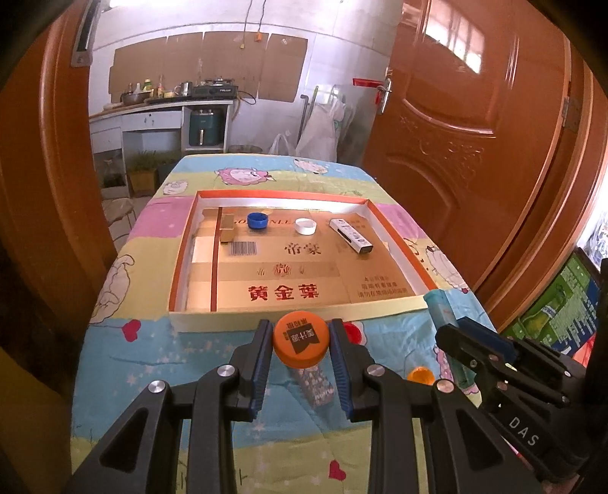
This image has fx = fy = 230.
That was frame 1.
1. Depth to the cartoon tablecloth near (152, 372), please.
6.1 inches.
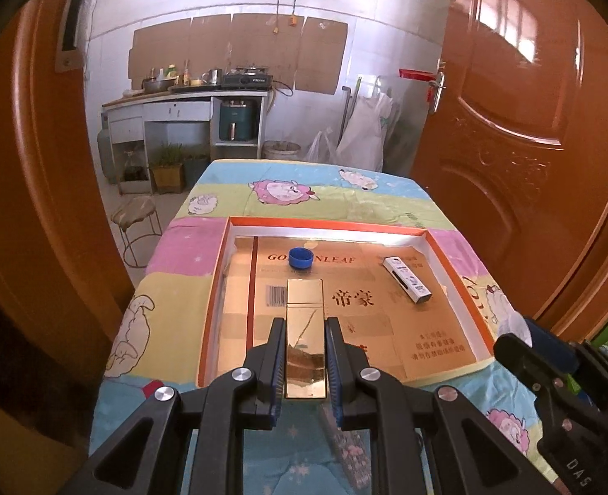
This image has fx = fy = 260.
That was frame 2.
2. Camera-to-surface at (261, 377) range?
3.1 inches.
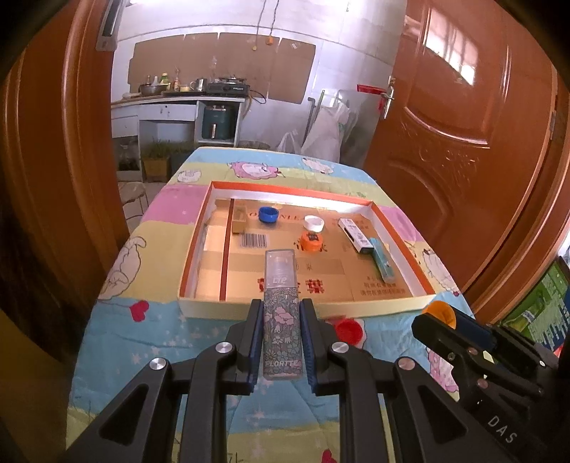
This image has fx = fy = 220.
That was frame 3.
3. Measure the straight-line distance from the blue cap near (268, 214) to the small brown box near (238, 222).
2.6 inches.
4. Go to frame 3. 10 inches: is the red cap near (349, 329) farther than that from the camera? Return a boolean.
False
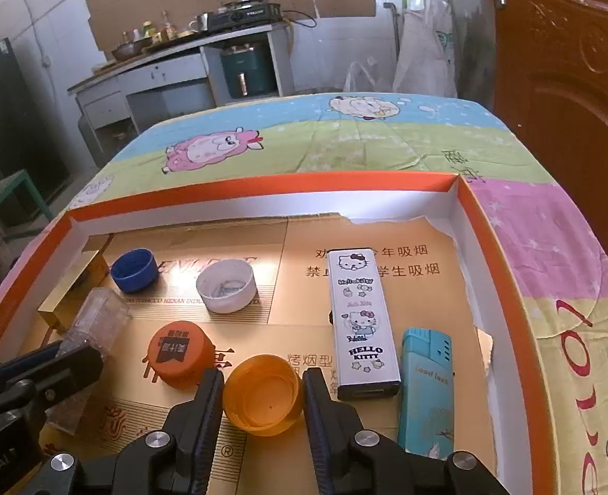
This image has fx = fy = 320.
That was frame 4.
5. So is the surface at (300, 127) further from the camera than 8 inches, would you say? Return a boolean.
True
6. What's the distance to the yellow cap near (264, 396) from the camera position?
4.6 inches.
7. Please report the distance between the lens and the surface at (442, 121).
13.5 inches.
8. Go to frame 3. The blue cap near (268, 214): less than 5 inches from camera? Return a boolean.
False
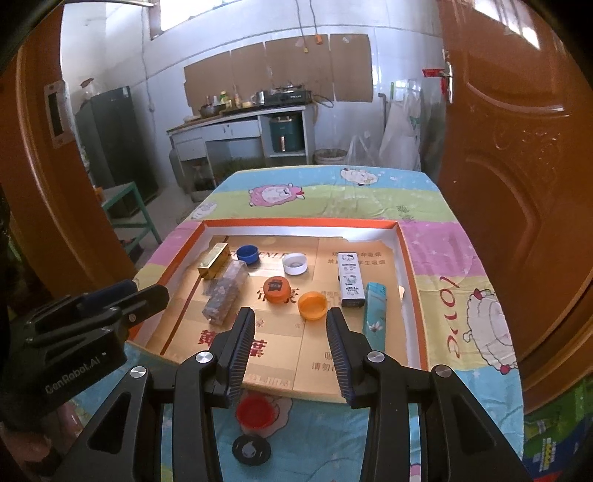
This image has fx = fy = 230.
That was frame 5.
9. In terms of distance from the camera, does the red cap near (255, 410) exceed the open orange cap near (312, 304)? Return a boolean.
False
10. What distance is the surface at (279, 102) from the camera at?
51.4 inches.
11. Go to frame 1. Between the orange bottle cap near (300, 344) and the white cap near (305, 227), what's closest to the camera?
The orange bottle cap.
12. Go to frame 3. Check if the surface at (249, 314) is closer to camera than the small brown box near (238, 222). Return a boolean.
True
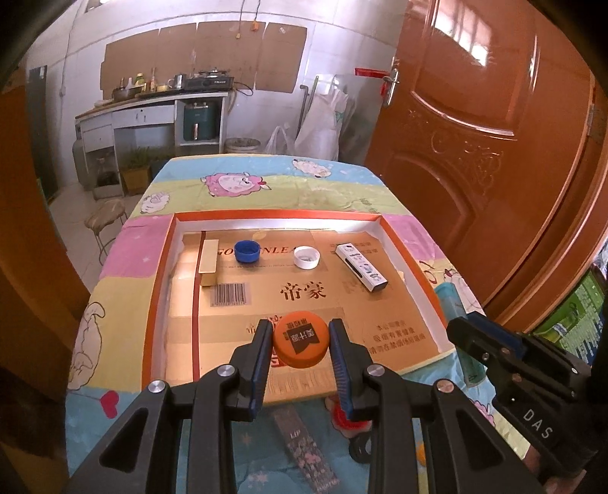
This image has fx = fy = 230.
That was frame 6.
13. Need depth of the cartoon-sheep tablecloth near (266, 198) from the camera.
15.1 inches.
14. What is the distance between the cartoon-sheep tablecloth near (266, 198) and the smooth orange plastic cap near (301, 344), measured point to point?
12.6 inches.
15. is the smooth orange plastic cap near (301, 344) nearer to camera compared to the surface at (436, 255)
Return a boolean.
True
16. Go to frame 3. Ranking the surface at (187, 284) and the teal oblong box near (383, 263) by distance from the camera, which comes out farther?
The teal oblong box near (383, 263).
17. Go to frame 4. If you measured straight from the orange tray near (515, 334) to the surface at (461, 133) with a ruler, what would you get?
10.9 inches.
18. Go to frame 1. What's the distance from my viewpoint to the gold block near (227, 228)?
10.9 inches.
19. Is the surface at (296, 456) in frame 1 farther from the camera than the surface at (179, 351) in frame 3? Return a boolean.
False
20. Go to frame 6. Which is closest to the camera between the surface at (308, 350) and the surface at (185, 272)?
The surface at (308, 350).
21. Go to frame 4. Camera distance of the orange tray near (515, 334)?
4.3 inches.
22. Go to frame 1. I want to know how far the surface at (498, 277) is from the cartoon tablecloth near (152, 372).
30.4 inches.
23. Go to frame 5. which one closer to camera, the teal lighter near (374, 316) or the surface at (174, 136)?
The teal lighter near (374, 316).
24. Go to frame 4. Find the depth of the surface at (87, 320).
5.3 inches.
